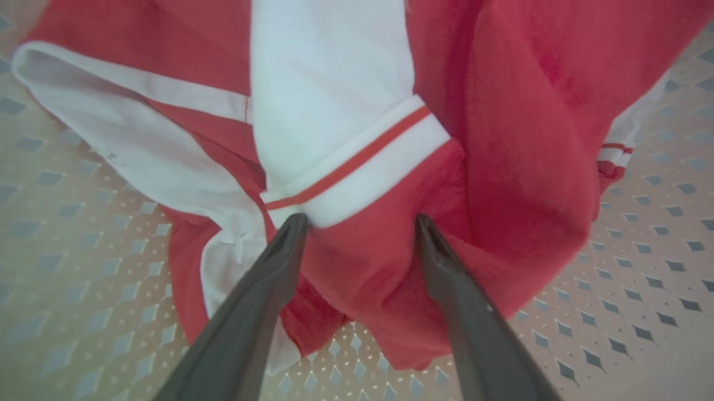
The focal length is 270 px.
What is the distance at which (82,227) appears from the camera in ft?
0.335

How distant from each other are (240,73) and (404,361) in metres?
0.151

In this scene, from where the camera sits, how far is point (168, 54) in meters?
0.105

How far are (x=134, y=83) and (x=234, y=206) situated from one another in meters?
0.062

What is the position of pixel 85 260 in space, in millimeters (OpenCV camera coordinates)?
(-107, 19, 100)

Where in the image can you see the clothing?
(357, 267)

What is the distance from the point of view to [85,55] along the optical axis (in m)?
0.090

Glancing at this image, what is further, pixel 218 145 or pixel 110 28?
pixel 218 145

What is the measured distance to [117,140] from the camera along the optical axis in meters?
0.107

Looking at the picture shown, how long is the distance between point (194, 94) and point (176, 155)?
2.8cm

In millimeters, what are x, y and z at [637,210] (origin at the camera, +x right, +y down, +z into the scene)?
(139, 0, 127)

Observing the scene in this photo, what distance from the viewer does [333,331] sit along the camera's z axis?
0.484 feet

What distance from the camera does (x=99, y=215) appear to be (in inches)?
4.34

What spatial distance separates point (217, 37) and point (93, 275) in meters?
0.107

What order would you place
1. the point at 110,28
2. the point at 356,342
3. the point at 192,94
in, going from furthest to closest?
the point at 356,342 > the point at 192,94 > the point at 110,28

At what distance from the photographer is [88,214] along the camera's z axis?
0.346ft

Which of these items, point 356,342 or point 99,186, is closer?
point 99,186

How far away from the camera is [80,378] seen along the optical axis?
3.32 inches
